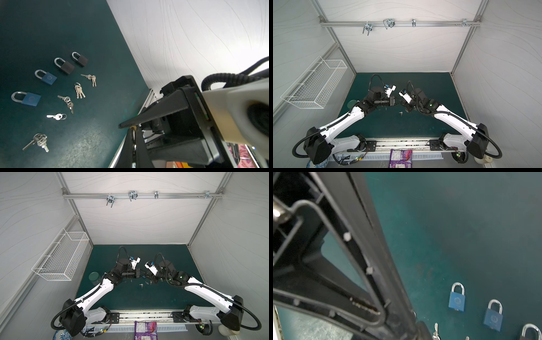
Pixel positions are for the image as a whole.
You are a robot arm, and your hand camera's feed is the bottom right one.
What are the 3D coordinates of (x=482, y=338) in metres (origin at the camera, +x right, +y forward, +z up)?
(0.115, 0.310, -0.117)

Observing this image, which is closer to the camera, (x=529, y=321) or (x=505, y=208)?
(x=529, y=321)

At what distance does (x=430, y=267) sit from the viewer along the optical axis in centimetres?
34.9

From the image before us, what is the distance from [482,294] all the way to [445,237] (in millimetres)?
116

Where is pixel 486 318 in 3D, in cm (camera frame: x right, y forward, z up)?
(12.2, 31.1, -8.9)

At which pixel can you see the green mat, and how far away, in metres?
[486,201], 0.398 metres

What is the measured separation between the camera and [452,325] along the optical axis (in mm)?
316

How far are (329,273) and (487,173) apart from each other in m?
0.45

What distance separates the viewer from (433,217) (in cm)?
38.6

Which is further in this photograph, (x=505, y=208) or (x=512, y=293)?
(x=505, y=208)

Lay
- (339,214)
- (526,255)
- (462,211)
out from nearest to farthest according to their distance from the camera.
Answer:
(339,214) < (526,255) < (462,211)

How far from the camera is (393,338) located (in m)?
0.08

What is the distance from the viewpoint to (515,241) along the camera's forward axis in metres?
0.36

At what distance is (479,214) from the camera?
0.39 metres

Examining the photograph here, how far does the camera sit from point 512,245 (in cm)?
36.1

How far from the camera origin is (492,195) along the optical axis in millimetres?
403

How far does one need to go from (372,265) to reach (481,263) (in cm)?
31.9

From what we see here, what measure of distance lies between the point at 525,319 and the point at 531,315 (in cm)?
1.4
